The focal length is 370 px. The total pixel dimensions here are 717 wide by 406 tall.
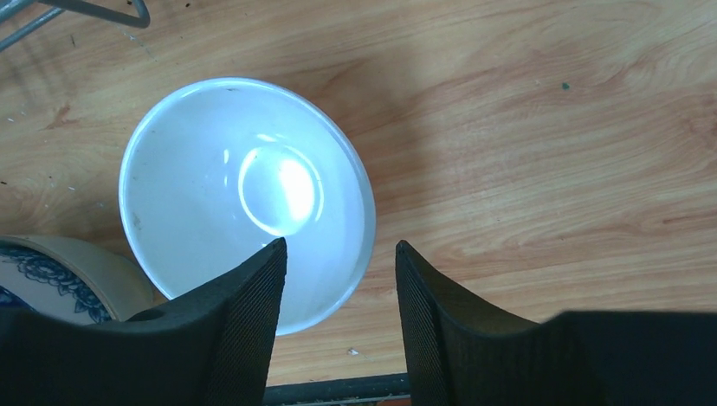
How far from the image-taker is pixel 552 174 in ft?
0.631

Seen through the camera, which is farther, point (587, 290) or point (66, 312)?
point (587, 290)

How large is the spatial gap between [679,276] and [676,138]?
7.4 centimetres

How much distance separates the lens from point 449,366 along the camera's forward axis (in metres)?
0.061

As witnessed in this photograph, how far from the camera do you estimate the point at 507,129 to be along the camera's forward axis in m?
0.189

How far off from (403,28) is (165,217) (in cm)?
15.0

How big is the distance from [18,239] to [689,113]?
12.79 inches

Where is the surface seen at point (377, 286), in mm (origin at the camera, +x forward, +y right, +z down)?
(223, 12, 50)

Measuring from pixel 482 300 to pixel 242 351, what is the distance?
5.8 cm

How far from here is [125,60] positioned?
0.208 meters

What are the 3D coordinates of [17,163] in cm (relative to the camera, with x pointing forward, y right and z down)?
(23.6, -22.0, -2.6)

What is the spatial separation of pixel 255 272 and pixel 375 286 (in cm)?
12.8

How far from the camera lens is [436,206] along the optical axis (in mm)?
205

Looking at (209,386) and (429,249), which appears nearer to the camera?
(209,386)

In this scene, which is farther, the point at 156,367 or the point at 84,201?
the point at 84,201

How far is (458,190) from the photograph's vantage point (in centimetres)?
20.1

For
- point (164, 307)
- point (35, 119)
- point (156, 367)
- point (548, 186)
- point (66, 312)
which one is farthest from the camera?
point (35, 119)

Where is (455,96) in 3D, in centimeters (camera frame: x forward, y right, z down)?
(18.9, 4.9, -5.4)

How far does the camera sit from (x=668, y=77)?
0.569 ft

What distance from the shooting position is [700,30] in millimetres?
167

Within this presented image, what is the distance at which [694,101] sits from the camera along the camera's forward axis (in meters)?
0.175

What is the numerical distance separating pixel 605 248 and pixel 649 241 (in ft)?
0.070

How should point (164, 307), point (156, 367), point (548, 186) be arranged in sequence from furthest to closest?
point (548, 186) > point (164, 307) > point (156, 367)
